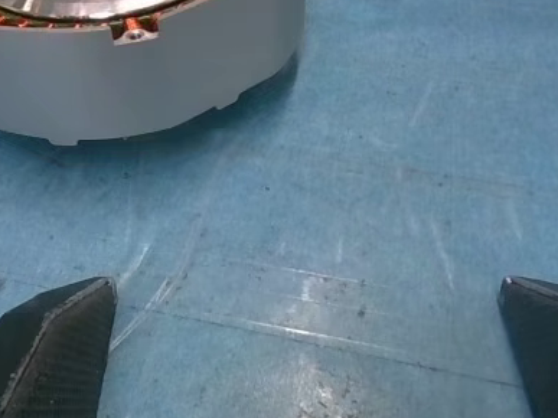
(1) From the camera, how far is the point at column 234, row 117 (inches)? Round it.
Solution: Approximately 5 in
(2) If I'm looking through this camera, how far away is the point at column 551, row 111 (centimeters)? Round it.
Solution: Approximately 14 cm
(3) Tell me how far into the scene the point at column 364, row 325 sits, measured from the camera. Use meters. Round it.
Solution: Approximately 0.10 m
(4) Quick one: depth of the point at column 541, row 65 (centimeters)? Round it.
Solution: Approximately 16 cm
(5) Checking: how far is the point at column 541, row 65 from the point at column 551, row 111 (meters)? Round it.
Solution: Approximately 0.02 m
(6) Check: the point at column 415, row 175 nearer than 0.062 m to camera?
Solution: Nope
